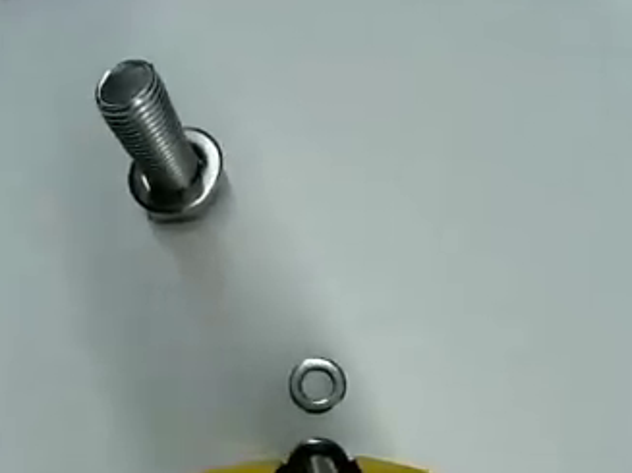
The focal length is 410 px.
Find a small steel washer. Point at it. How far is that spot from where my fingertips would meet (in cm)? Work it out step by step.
Where the fingertips would meet: at (332, 449), depth: about 12.8 cm
Small steel washer: at (316, 365), depth: about 14.0 cm
Ahead = object depth - fingertip depth = 14.0 - 12.8 = 1.2 cm
Right of the fingertips: about -0.5 cm
Down from the fingertips: about -2.6 cm
Total distance = sqrt(ahead^2 + right^2 + down^2) = sqrt(1.2^2 + (-0.5)^2 + (-2.6)^2) = 2.9 cm
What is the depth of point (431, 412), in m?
0.135
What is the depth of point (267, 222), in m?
0.153
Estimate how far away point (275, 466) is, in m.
0.103
